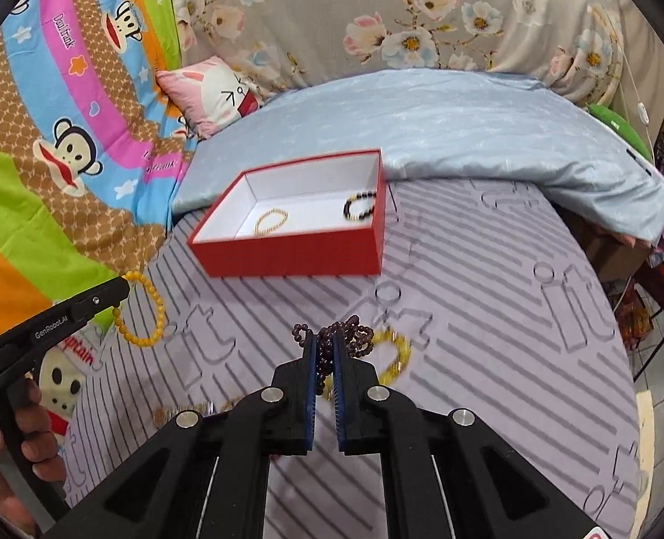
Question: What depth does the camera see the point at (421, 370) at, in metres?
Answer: 0.206 metres

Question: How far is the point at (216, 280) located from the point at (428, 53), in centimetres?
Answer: 112.2 centimetres

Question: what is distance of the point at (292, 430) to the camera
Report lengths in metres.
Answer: 0.066 metres

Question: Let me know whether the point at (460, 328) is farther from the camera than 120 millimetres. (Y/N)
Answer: Y

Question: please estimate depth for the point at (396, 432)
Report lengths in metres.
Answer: 0.061 metres

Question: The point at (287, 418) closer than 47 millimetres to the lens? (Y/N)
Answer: N

